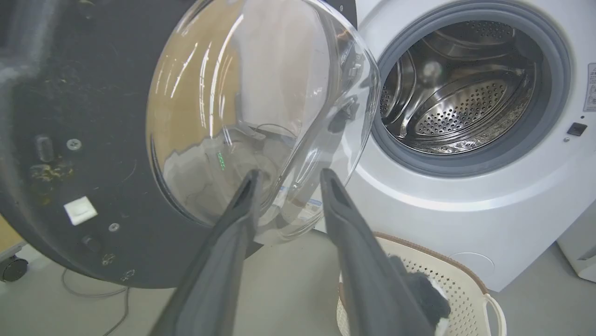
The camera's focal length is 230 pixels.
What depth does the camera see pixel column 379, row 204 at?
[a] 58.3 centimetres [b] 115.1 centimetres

a

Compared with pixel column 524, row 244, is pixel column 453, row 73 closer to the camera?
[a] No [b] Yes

a

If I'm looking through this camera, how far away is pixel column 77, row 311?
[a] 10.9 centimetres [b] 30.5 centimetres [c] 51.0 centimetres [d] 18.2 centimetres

c

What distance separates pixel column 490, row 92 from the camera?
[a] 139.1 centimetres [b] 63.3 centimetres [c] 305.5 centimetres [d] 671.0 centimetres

b

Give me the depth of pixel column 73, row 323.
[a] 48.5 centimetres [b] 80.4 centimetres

a

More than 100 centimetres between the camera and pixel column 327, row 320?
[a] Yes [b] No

b

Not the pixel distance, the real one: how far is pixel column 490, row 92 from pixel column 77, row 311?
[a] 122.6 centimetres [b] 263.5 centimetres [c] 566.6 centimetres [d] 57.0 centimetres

a

